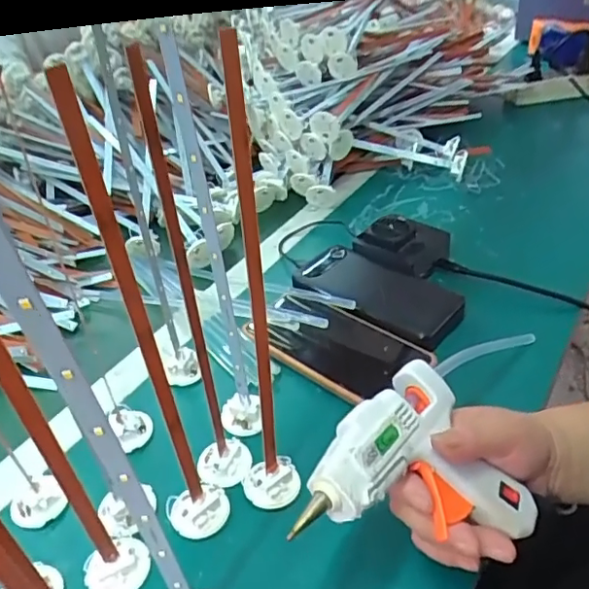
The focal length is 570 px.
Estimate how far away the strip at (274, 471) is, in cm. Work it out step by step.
Endpoints: (235, 30), (259, 509)
Physical size ≈ 26.5 cm
Size in the image = √((259 − 235)² + (509 − 30)²) = 480 px
Distance = focal length × physical size / size in the image = 570 × 26.5 / 480 = 31.5 cm
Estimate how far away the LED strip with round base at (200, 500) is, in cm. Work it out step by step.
Endpoints: (46, 74), (218, 532)
Physical size ≈ 25.6 cm
Size in the image = √((218 − 46)² + (532 − 74)²) = 489 px
Distance = focal length × physical size / size in the image = 570 × 25.6 / 489 = 29.8 cm
